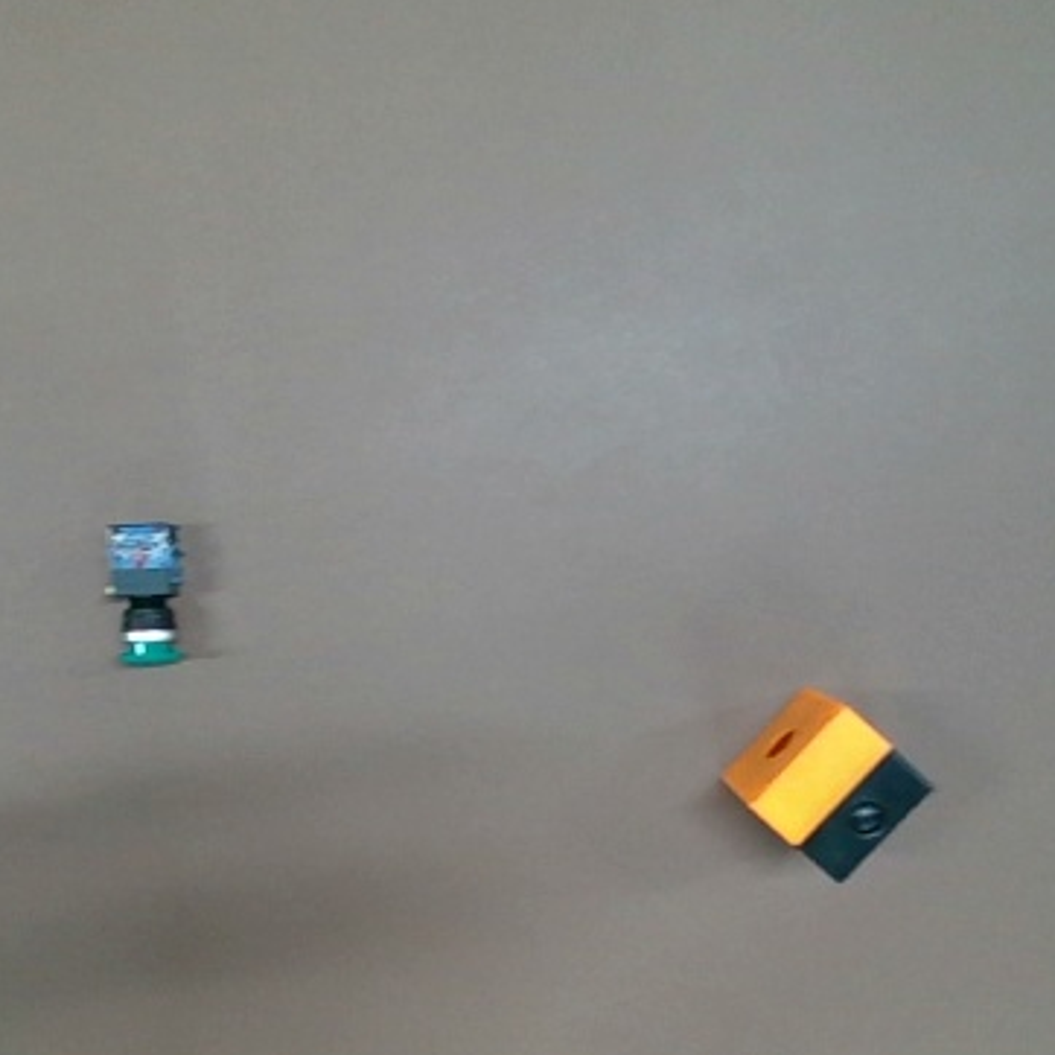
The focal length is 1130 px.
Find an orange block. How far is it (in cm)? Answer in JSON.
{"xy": [811, 759], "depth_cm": 58.0}
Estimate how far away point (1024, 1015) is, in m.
0.673
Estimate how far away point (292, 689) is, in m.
0.661
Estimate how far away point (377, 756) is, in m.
0.665
